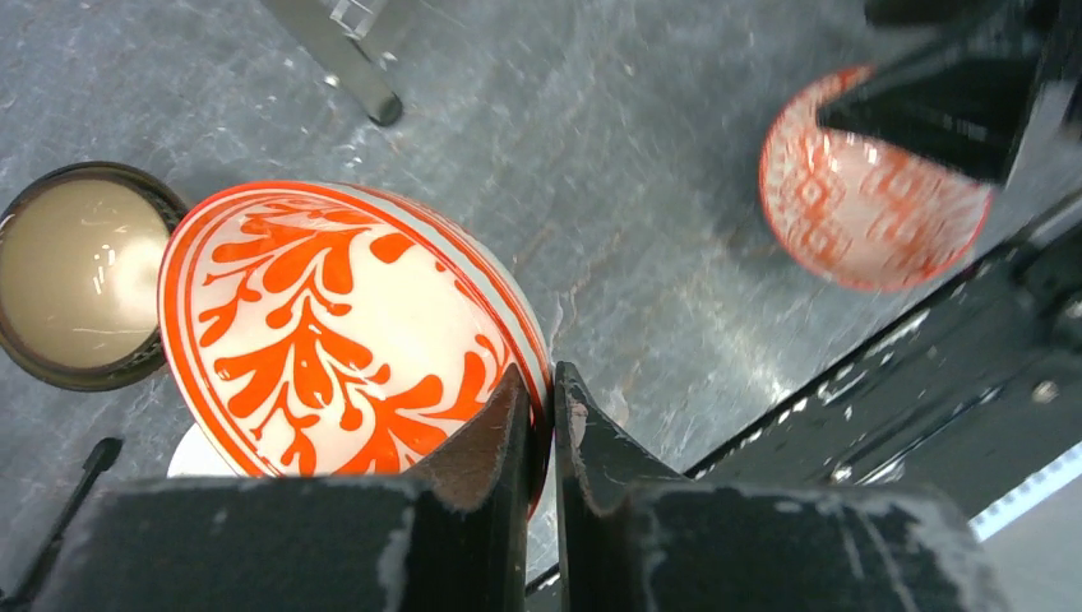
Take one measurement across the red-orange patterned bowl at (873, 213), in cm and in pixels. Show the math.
True span ≈ 11.6 cm
Edge pixels: (782, 114), (941, 271)
Span in pixels = √((941 − 782)² + (271 − 114)²) = 223 px
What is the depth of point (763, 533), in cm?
3.2
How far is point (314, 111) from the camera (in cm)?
36.7
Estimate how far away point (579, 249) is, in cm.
35.0
